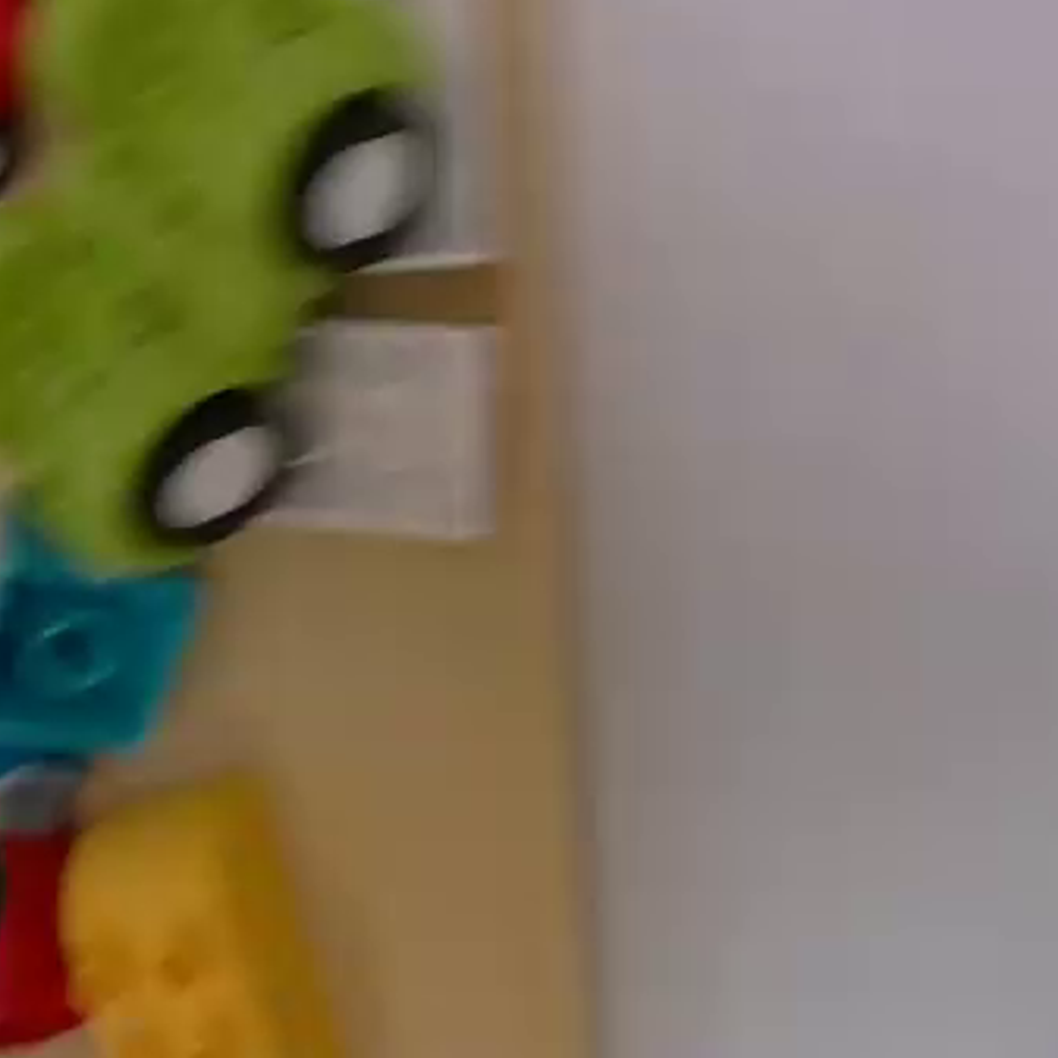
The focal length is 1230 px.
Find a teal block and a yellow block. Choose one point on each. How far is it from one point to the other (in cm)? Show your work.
Teal block: pixel (70, 635), depth ≈ 20.3 cm
Yellow block: pixel (205, 965), depth ≈ 19.6 cm
Difference in the image plane ≈ 5.7 cm
Depth difference = 20.3 - 19.6 = 0.7 cm
Straight-line distance = sqrt(difference in the image plane^2 + depth difference^2) = sqrt(5.7^2 + 0.7^2) = 5.7 cm
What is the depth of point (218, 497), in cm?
18.7
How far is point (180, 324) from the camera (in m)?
0.177
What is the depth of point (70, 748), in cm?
20.7
